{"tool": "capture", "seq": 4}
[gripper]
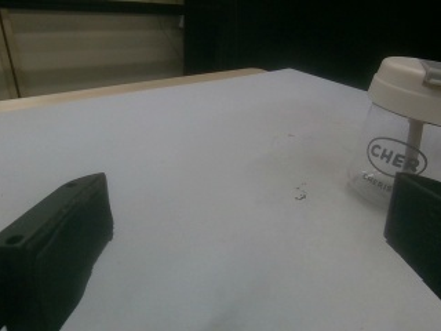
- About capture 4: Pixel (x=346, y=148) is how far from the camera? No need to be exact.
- ~35 cm
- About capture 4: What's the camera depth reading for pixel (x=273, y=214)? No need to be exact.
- ~23 cm
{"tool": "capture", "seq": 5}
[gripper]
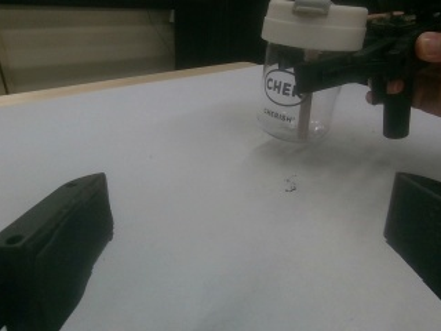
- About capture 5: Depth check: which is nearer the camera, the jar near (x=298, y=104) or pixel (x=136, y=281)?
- Pixel (x=136, y=281)
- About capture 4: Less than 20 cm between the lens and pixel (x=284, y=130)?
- No
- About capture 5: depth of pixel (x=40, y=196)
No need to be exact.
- ~21 cm
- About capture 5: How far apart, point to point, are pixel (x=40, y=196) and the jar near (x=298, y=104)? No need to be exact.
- ~21 cm
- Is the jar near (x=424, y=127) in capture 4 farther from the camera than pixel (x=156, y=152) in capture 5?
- No
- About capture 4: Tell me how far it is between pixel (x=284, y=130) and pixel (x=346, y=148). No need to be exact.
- ~8 cm
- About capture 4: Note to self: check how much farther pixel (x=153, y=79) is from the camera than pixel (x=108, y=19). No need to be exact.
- ~36 cm
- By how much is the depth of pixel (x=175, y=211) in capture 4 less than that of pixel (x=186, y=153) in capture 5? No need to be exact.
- 7 cm
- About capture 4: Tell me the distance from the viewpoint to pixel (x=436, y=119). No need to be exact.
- ~21 cm
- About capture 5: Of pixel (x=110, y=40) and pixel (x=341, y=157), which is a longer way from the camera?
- Pixel (x=110, y=40)
